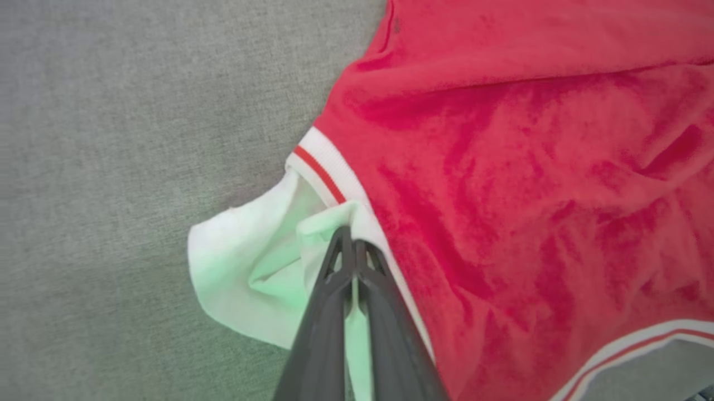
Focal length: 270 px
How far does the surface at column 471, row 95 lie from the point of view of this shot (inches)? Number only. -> 5.2
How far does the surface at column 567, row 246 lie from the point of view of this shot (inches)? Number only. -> 5.1
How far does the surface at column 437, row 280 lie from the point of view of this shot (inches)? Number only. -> 4.8
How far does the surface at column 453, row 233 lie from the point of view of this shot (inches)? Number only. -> 4.9
